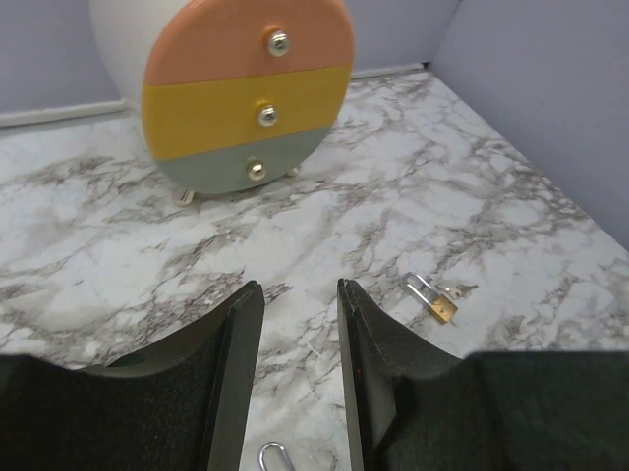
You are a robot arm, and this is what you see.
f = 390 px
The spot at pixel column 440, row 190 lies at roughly 0.603 meters from the camera.
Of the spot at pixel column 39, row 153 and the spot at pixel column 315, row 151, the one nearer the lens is the spot at pixel column 39, row 153.
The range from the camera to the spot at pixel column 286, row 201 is 0.509 meters.
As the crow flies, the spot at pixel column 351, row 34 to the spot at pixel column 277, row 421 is 0.380 meters.
